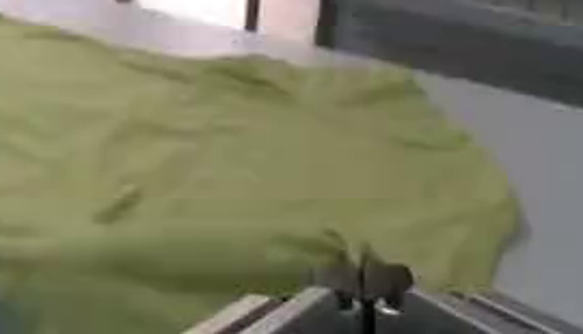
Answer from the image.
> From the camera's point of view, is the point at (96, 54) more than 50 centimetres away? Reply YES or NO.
YES
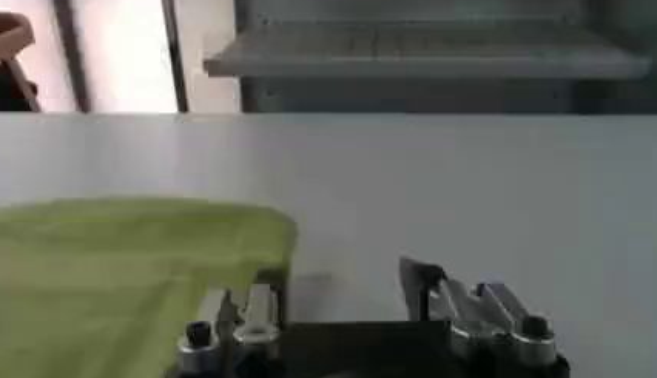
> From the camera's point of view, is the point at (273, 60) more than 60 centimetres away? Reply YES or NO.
YES
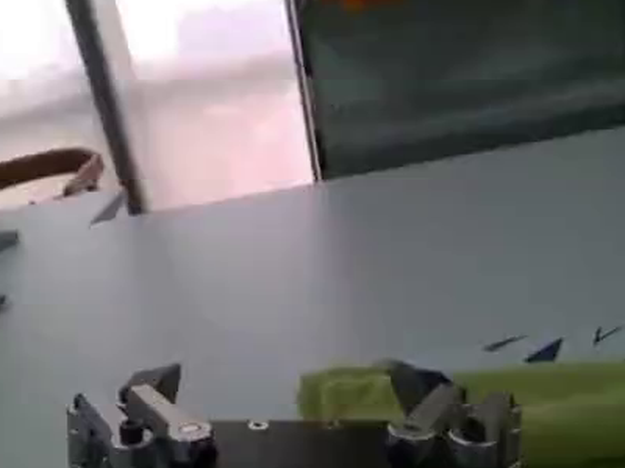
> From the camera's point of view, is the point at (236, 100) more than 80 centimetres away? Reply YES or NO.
YES
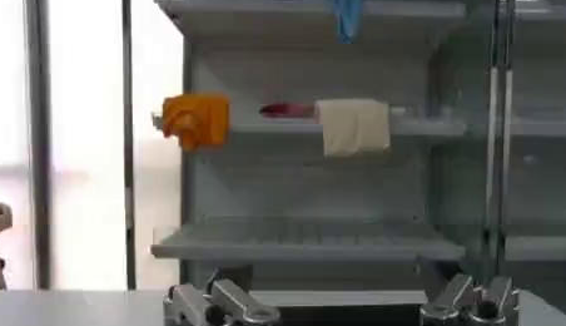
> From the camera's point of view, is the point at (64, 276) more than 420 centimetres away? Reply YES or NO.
NO
